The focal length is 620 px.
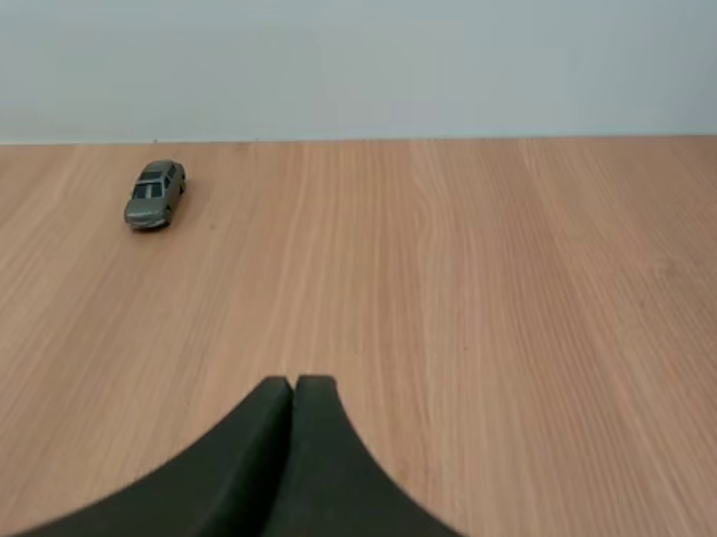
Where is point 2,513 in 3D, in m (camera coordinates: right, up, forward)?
(-0.137, -0.094, 0.243)

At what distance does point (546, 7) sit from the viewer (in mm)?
416

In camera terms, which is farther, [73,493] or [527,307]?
[527,307]

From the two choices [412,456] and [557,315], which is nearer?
[412,456]

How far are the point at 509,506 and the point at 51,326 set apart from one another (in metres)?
0.242

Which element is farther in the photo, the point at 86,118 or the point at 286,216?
the point at 86,118

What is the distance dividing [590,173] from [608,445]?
0.231m

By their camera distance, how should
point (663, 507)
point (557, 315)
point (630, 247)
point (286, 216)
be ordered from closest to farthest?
1. point (663, 507)
2. point (557, 315)
3. point (630, 247)
4. point (286, 216)

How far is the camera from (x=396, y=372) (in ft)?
0.959

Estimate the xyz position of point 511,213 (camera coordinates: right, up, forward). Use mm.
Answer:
(98, 36, 393)

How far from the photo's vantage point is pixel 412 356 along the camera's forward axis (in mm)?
300

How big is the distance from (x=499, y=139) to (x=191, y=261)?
256 mm

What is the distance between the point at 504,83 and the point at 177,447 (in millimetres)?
340

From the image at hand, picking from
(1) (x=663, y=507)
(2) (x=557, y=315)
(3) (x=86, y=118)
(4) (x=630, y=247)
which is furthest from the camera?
(3) (x=86, y=118)

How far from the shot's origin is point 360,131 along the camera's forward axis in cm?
47.9

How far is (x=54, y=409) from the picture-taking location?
11.10 inches

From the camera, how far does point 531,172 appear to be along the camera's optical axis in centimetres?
43.5

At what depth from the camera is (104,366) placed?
0.301m

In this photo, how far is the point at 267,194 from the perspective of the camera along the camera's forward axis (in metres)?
0.422

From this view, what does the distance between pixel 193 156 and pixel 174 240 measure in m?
0.110

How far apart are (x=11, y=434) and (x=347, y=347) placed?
15.3 centimetres

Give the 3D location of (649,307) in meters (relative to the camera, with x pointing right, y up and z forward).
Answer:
(0.153, -0.020, 0.321)

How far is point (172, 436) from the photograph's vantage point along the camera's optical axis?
0.268 metres
